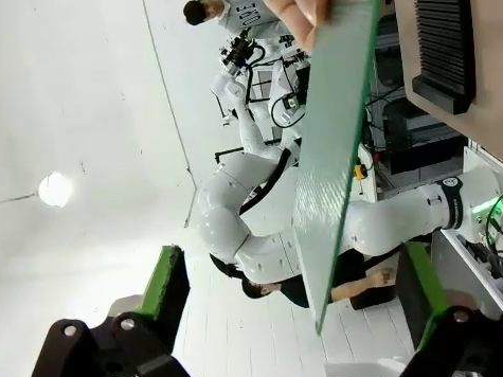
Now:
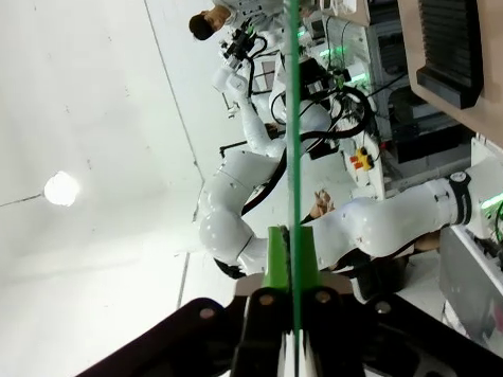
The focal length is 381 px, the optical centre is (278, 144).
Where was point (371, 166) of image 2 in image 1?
[364, 176]
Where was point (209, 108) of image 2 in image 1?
[204, 115]
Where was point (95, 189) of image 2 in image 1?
[88, 191]
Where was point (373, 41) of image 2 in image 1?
[370, 53]
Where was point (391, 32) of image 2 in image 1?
[388, 45]
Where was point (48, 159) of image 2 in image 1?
[42, 160]
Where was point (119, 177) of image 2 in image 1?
[112, 181]
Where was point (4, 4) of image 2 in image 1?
[5, 3]
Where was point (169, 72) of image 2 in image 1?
[166, 78]
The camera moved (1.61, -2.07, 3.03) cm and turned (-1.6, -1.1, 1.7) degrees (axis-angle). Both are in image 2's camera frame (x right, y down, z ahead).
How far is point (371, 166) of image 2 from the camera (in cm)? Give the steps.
In image 1: (364, 176)
Lens distortion: small
With the camera's turn undone = (364, 176) rotated by (1.6, 1.1, -1.7) degrees = (372, 163)
Shift in y = 163 - 166 = -3 px, too small to triangulate
Depth ≈ 208.8 cm
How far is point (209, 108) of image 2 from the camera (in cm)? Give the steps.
In image 1: (204, 115)
Lens distortion: small
With the camera's turn undone = (204, 115) rotated by (1.6, 1.1, -1.7) degrees = (210, 106)
Shift in y = 106 - 108 = -2 px, too small to triangulate
Depth ≈ 504.2 cm
